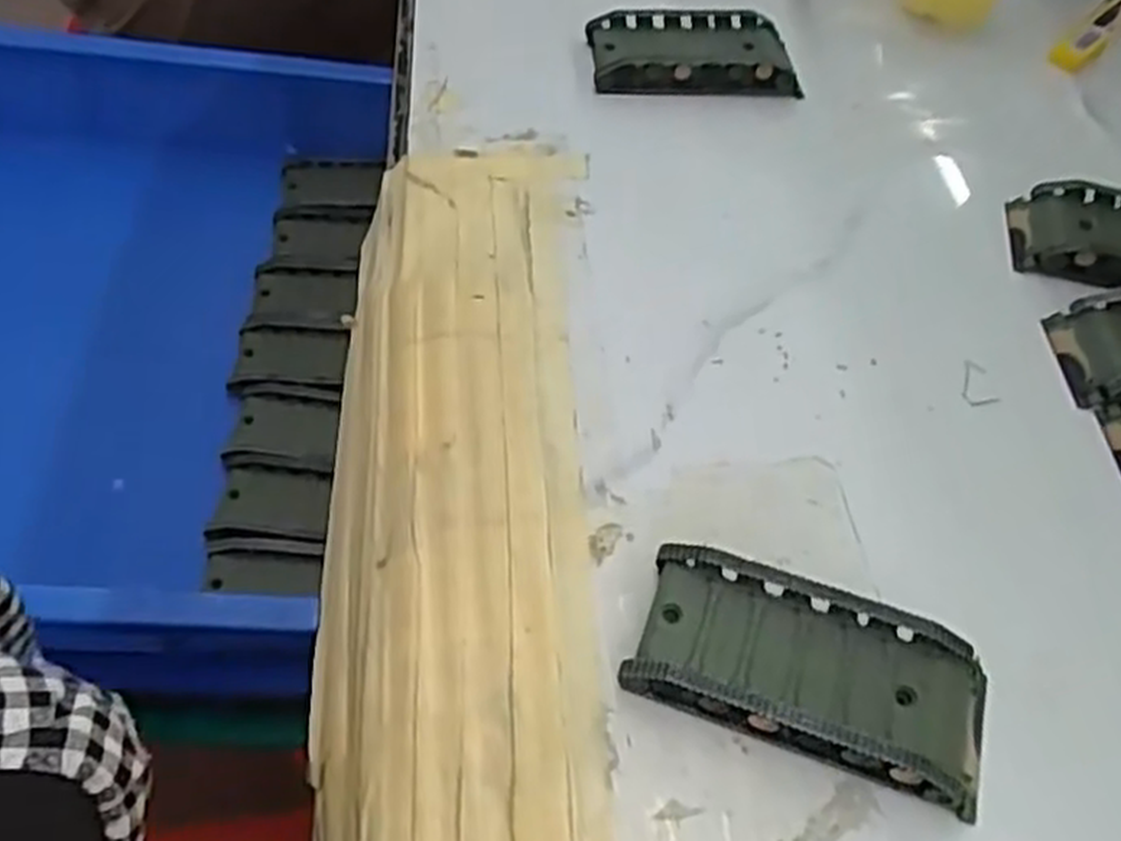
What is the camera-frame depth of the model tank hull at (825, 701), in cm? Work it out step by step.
Edges: (650, 606), (981, 733)
Actual size across the line of sight ≈ 9.8 cm
Apparent size = √((981 − 650)² + (733 − 606)²) = 355 px
Focal length ≈ 990 px
Distance = focal length × actual size / apparent size = 990 × 9.8 / 355 = 27.3 cm
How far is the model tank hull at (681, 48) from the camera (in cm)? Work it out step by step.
Edges: (590, 50), (788, 55)
Actual size across the line of sight ≈ 9.2 cm
Apparent size = √((788 − 590)² + (55 − 50)²) = 198 px
Distance = focal length × actual size / apparent size = 990 × 9.2 / 198 = 46.0 cm
